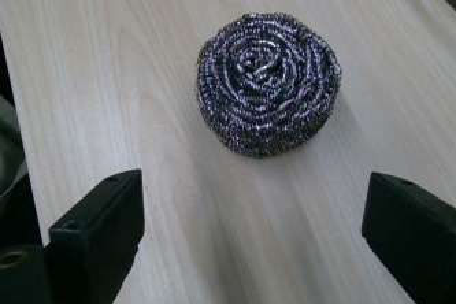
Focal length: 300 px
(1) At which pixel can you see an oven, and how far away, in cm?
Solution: Not in frame.
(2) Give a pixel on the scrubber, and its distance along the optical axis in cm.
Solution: column 267, row 82, 11 centimeters
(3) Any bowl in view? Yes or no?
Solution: No.
